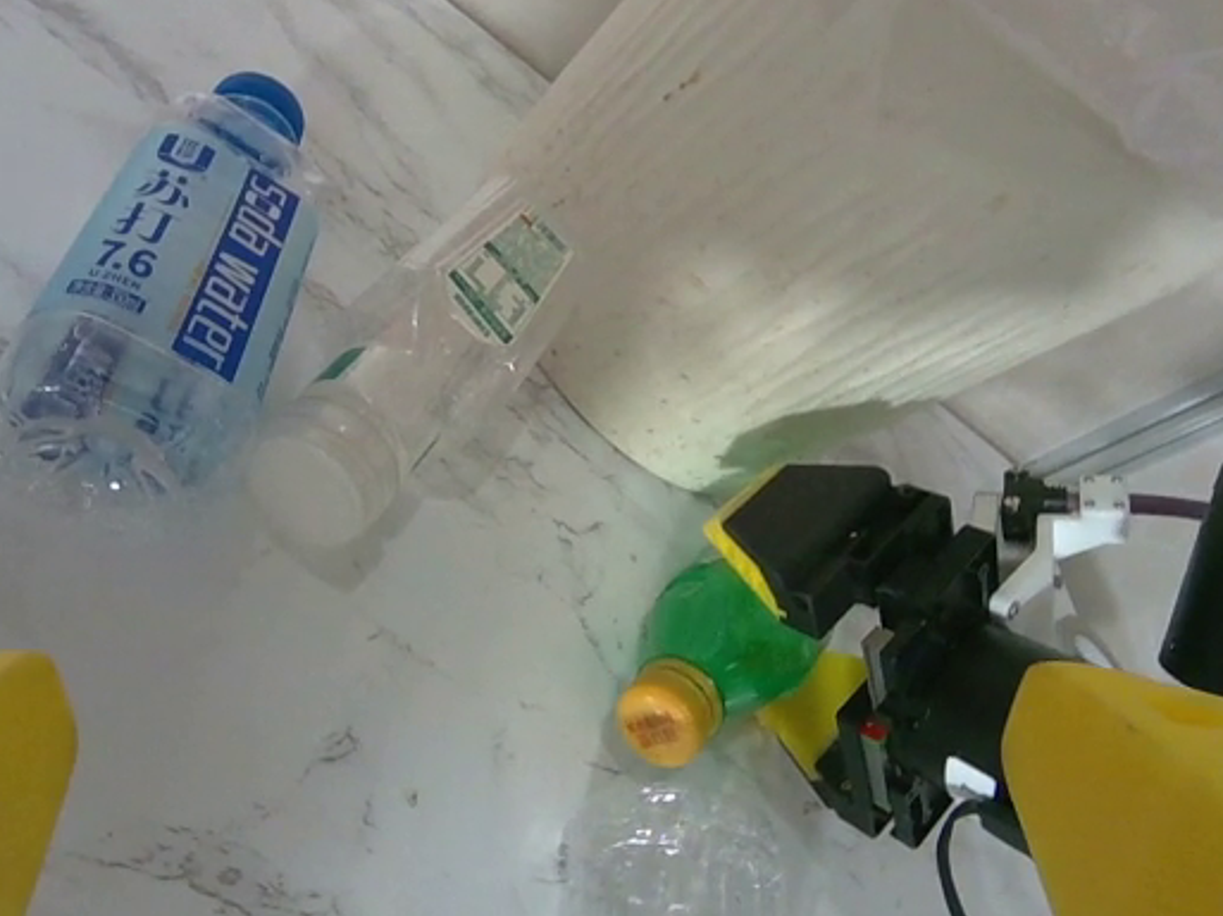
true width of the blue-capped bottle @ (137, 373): 2 in
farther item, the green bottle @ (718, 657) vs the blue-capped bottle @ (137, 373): the green bottle
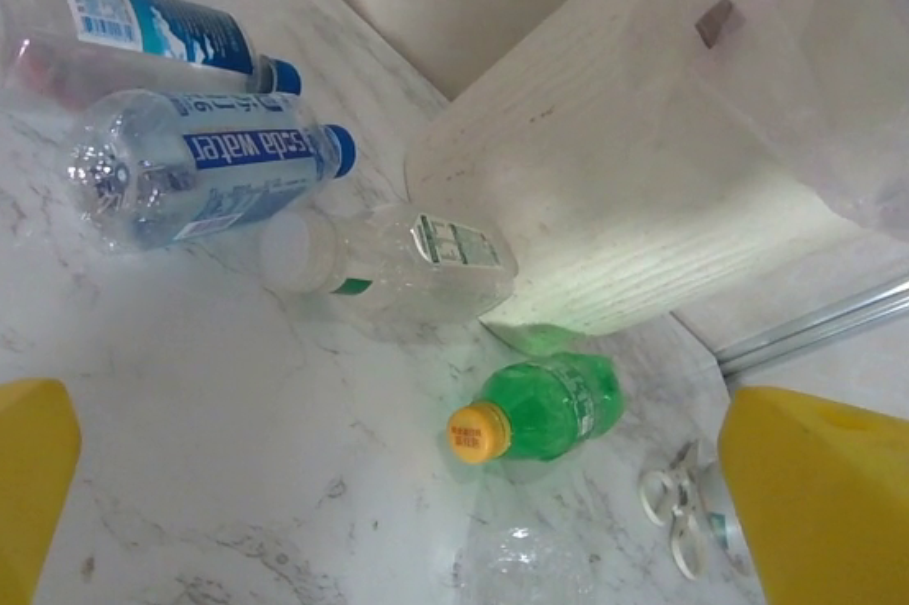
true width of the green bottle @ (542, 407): 2 in
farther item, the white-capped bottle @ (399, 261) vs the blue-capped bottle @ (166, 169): the white-capped bottle
